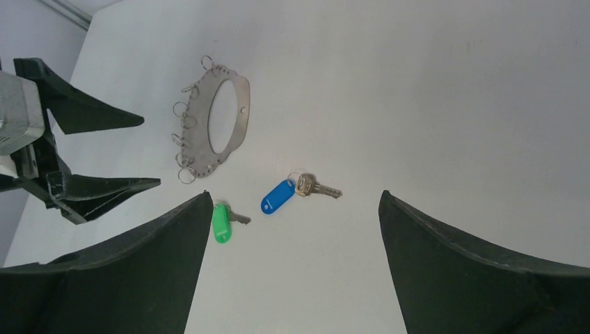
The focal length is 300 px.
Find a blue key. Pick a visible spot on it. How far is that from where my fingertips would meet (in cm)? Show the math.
Where the fingertips would meet: at (294, 201), depth ~ 14.9 cm
Blue key: at (283, 191), depth ~ 33.4 cm
Forward = object depth - fingertip depth = 33.4 - 14.9 = 18.5 cm
Right of the fingertips ~ -1.4 cm
Down from the fingertips ~ 1.0 cm
Straight-line distance = sqrt(forward**2 + right**2 + down**2) = sqrt(18.5**2 + (-1.4)**2 + 1.0**2) = 18.6 cm
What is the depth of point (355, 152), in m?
0.31
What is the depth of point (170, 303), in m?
0.10
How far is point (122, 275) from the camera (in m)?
0.07
